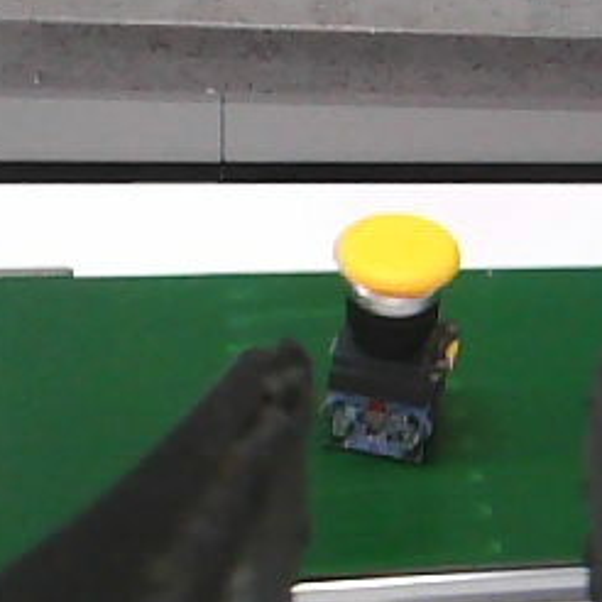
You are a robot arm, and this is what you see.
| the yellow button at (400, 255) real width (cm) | 3.8 |
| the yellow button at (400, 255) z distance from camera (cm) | 36.9 |
